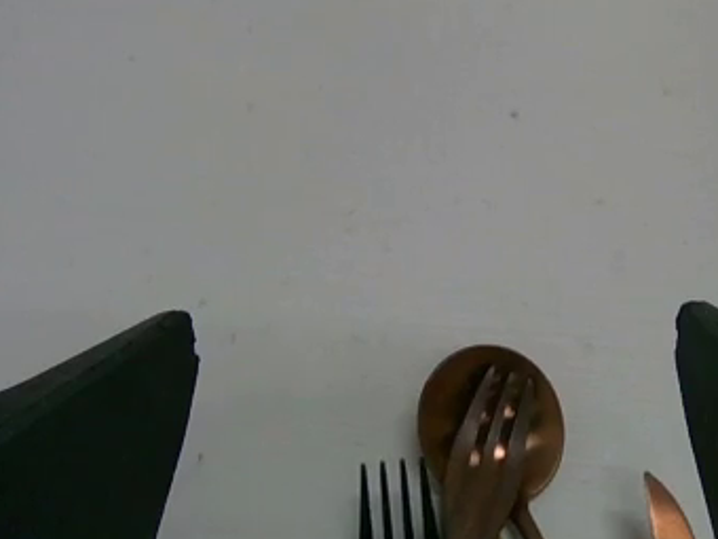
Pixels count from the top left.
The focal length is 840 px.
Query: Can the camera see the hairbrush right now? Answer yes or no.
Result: No
Query: Depth check: which is nearer the camera, pixel (554, 423) or pixel (664, 41)?
Result: Pixel (554, 423)
Query: Depth comparison between pixel (351, 284) and the copper spoon: which is farther?
Result: Pixel (351, 284)
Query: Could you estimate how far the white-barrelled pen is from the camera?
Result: The camera can't see the white-barrelled pen from here.
Query: Point to a copper fork, then give the depth in m.
Result: (486, 489), 0.254 meters
Query: For this image, is pixel (328, 337) less than 0.2 meters away from the camera? Answer yes or no.
Result: No
